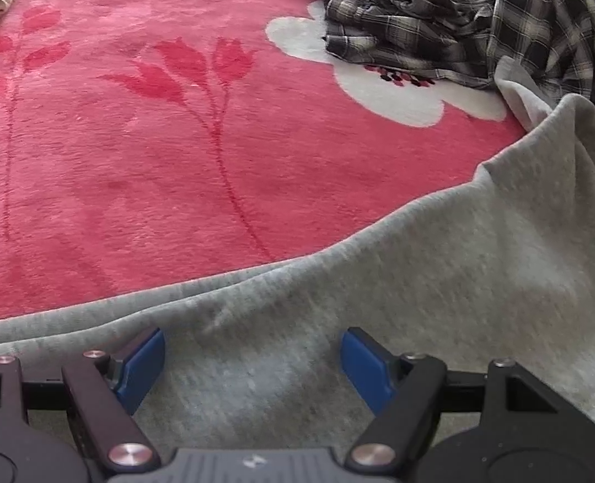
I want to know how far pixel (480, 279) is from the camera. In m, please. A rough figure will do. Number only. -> 0.18
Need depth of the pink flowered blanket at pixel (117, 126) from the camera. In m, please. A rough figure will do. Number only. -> 0.25
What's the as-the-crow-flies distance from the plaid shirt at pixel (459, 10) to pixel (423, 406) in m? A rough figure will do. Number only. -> 0.48
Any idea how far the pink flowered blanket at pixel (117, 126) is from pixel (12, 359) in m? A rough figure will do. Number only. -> 0.20
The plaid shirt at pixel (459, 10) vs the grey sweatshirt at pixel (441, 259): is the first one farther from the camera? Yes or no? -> yes
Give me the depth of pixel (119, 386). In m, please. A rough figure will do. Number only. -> 0.09
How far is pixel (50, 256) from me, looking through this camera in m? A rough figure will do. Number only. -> 0.18
